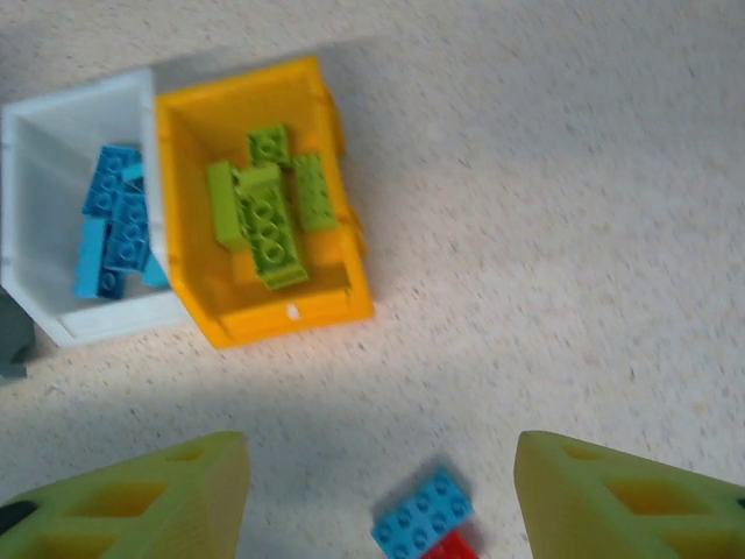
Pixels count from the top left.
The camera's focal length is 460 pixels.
Which side edge of the frame is the white bin at pixel column 116, row 320 farthest from: left or right?
Answer: right
If the two vertical halves of the frame changed places, would the part of the white bin at pixel column 116, row 320 be found to the right of the centre line?
Answer: yes
